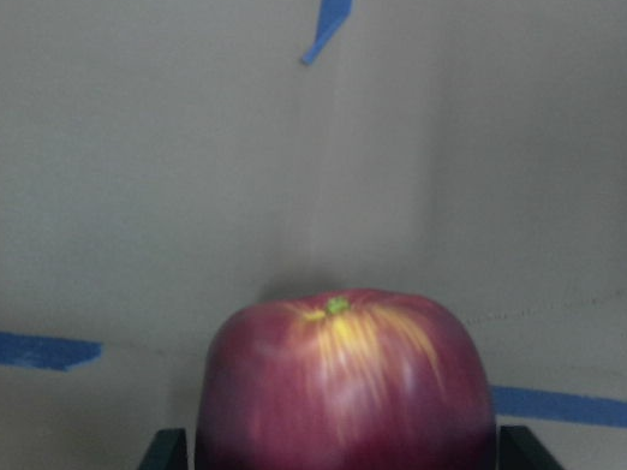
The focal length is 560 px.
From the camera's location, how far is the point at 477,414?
0.136 metres

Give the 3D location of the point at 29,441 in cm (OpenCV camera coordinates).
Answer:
(-8.6, 6.3, 16.6)

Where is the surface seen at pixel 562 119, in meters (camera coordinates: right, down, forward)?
(0.084, -0.039, 0.191)

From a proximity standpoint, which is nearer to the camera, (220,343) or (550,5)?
(220,343)

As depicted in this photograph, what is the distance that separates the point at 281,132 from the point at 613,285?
0.126 metres

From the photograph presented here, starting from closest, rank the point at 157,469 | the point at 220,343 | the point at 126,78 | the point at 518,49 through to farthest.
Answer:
the point at 157,469 → the point at 220,343 → the point at 126,78 → the point at 518,49

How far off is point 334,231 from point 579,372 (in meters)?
0.099

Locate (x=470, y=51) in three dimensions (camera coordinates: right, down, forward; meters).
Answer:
(0.051, -0.060, 0.185)

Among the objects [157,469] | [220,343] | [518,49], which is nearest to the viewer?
[157,469]

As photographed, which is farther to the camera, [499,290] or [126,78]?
[499,290]

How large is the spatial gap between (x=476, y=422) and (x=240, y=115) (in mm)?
110

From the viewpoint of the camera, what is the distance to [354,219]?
0.180 meters

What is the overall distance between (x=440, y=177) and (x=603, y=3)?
0.083 m

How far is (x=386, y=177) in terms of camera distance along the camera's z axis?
0.181 metres

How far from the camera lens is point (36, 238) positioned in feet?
0.539

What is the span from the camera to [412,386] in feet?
0.419

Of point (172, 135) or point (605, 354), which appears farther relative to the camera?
point (605, 354)

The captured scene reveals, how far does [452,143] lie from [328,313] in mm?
79

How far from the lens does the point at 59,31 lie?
0.538 feet

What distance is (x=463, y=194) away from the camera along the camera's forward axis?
0.186 meters

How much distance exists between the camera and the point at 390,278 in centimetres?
18.3

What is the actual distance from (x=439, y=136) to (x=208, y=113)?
0.245ft

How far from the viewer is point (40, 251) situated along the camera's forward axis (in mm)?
165
